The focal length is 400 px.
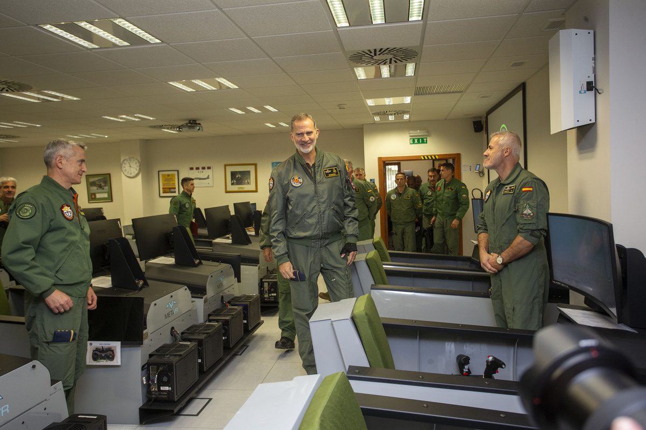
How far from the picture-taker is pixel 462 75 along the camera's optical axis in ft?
15.9

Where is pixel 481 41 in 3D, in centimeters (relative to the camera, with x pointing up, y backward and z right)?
(162, -368, 147)

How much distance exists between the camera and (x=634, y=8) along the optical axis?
7.45 ft

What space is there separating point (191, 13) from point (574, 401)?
10.8 ft

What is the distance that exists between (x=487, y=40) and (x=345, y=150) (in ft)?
18.6

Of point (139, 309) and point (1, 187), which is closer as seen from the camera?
point (139, 309)

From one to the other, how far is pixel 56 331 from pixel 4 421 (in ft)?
1.95

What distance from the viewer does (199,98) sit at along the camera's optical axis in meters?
5.59

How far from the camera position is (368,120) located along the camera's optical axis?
796cm

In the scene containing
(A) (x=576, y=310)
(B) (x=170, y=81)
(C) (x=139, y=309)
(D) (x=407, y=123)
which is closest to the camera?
(A) (x=576, y=310)

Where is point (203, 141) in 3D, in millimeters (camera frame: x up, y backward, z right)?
(1834, -9812, -2968)

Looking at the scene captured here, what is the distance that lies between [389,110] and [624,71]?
479 centimetres

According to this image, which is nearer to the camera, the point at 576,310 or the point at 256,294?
the point at 576,310

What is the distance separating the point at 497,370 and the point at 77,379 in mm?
2226

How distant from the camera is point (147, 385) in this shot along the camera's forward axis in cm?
238

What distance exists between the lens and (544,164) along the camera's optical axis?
4727 mm

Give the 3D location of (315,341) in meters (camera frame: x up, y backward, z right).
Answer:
(-0.45, -1.42, -0.03)

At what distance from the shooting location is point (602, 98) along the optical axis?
7.87 ft

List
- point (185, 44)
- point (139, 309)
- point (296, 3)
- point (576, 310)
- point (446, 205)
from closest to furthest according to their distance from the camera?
point (576, 310) → point (139, 309) → point (296, 3) → point (185, 44) → point (446, 205)

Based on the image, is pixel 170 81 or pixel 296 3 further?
pixel 170 81

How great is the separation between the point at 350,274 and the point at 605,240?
1437 mm

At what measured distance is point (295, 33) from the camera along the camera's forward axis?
3.37 metres

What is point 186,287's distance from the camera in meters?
2.90
